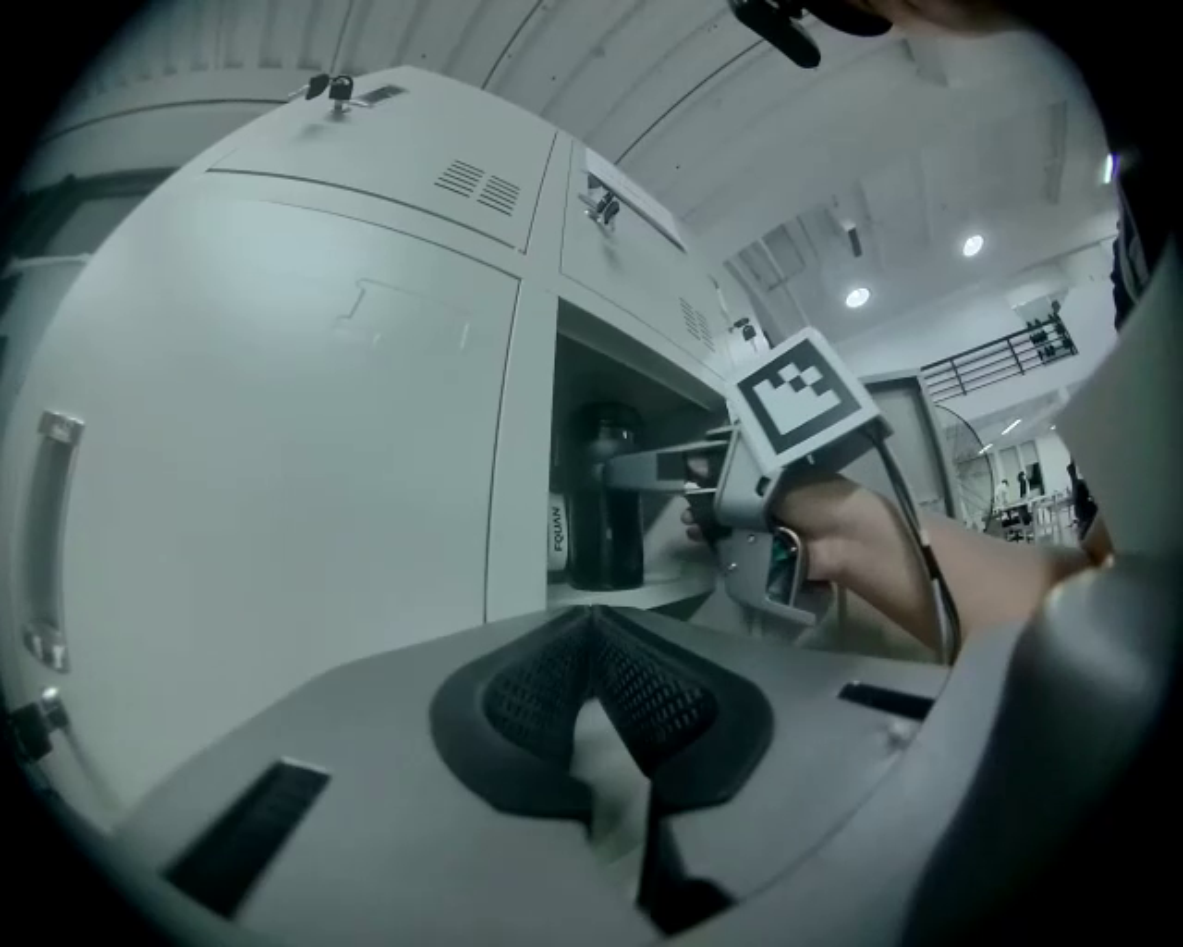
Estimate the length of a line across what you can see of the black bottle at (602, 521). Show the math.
Actual span: about 18.7 cm
Endpoints: (598, 403), (605, 588)
Span in pixels = sqrt((605 - 598)^2 + (588 - 403)^2) = 185 px
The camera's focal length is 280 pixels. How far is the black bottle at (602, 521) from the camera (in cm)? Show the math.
Depth = focal length * actual span / span in pixels = 280 * 18.7 / 185 = 28.3 cm
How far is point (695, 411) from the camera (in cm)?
39.1
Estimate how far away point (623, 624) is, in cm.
9.1
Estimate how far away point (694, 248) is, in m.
0.47
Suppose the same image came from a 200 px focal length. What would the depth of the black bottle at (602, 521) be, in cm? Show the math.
Depth = focal length * actual span / span in pixels = 200 * 18.7 / 185 = 20.2 cm
